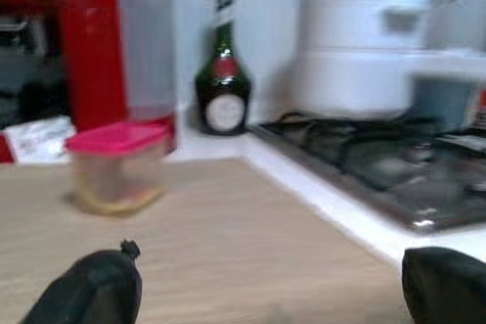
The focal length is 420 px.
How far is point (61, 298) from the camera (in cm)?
6.9
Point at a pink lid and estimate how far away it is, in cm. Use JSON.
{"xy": [118, 138], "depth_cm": 37.6}
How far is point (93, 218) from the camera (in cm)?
37.2
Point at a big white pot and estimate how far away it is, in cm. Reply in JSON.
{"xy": [373, 63], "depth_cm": 57.1}
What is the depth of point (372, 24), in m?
0.551
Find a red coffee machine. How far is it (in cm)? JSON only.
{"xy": [70, 47], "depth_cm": 48.2}
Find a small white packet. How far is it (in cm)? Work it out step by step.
Location: (34, 136)
Endpoints: (37, 121), (46, 164)
Size in pixels = √((46 - 37)² + (164 - 121)²) = 44 px
Real size ≈ 5.4 cm
Depth = focal length · real size / size in pixels = 420 · 5.4 / 44 = 51.5 cm
